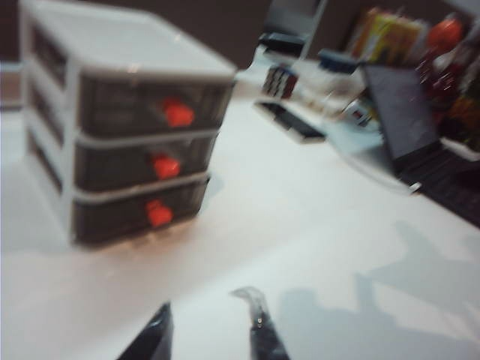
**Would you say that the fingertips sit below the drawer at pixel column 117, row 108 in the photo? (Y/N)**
Y.

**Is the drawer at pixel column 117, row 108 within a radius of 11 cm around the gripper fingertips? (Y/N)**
N.

